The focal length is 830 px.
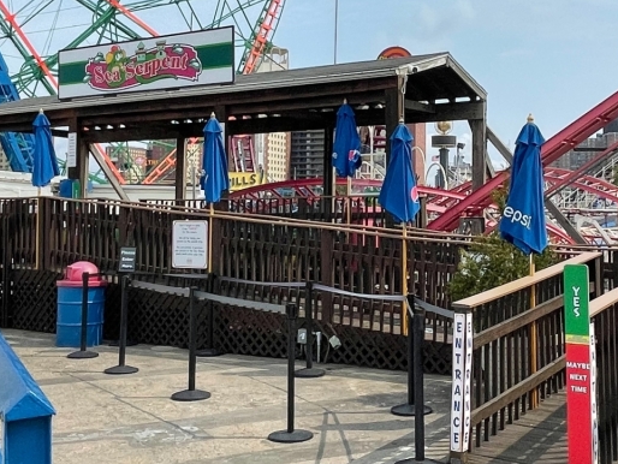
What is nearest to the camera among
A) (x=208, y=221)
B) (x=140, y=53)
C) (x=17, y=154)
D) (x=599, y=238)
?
(x=208, y=221)

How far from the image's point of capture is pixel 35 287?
47.6 ft

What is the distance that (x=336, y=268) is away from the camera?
10477 mm

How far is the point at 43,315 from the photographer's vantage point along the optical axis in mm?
14389

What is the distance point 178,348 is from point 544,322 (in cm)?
605

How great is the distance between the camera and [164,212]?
40.6 feet

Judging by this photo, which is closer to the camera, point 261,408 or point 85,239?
point 261,408

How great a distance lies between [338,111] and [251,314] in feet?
13.8

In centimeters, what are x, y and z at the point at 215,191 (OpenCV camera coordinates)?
(-142, -64, 1309)

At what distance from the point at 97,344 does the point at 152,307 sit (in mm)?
889

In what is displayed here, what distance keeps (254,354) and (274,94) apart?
14.9 feet

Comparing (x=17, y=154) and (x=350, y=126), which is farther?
(x=17, y=154)

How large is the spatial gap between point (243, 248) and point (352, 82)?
2937 mm

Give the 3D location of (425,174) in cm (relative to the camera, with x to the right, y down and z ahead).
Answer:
(544, -268, 3843)

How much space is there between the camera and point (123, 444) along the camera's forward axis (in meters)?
6.95

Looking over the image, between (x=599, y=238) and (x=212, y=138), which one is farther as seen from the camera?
(x=599, y=238)

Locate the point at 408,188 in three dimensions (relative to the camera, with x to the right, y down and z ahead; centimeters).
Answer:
(128, -57, 1062)

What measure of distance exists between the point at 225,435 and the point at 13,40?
29.3 m

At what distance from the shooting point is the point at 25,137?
34037 mm

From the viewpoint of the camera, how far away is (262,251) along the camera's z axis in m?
11.2

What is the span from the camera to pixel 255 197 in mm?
23016

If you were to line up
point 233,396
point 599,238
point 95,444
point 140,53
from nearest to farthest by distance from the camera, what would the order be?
1. point 95,444
2. point 233,396
3. point 140,53
4. point 599,238

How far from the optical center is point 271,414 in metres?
7.79
